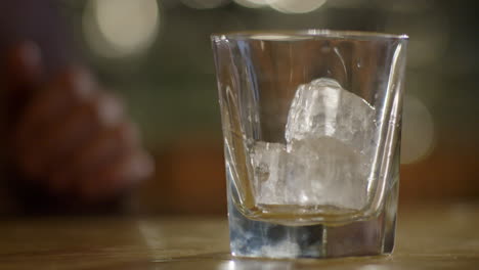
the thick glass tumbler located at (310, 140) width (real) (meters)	0.095
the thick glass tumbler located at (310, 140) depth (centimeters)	47.4
